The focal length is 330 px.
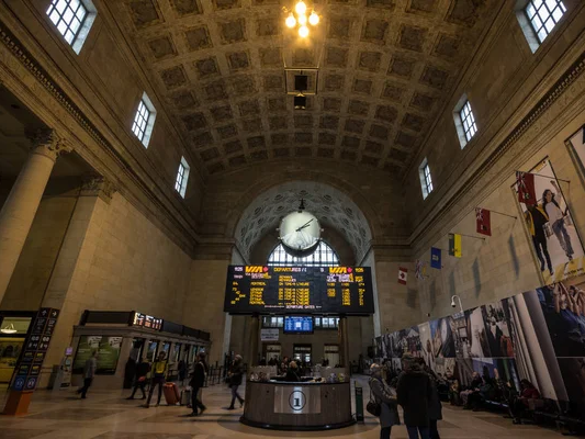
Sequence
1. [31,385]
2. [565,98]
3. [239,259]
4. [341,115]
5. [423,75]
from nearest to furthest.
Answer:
1. [31,385]
2. [565,98]
3. [423,75]
4. [341,115]
5. [239,259]

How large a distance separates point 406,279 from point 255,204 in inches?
509

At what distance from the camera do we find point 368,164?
26065mm

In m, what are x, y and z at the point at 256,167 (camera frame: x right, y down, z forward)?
(-2.95, -4.30, 26.85)

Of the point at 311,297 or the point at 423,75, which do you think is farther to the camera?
the point at 423,75

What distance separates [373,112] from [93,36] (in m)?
15.5

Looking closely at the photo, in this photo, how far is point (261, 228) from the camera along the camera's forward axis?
1297 inches

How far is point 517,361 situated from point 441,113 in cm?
1452

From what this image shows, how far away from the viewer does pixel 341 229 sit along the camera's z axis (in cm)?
3366

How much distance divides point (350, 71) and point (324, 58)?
66.8 inches

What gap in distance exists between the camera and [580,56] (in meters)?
9.28

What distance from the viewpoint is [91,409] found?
8404mm

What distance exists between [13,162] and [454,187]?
2147 cm

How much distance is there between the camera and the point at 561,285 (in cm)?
733

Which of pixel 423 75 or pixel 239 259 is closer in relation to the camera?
pixel 423 75

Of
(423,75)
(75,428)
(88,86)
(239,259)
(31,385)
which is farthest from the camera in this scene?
(239,259)

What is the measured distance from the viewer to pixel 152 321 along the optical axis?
14798 mm

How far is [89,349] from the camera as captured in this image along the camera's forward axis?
496 inches

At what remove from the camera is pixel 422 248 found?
21.6 metres

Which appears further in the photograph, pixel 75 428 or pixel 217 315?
pixel 217 315

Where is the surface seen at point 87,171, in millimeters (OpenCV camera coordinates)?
(-8786, -2052, 14198)

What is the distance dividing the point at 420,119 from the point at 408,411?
1926 centimetres

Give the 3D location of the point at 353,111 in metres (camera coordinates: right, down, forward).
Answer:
(4.12, -7.21, 21.57)
